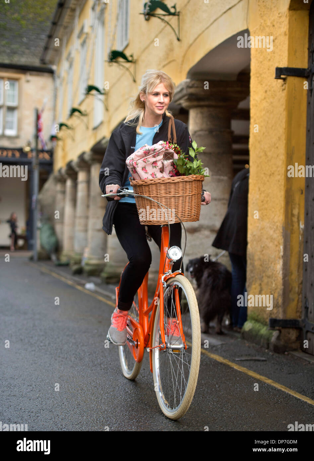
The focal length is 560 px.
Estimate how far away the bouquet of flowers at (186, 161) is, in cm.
352.0
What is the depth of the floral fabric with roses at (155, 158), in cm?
353.5
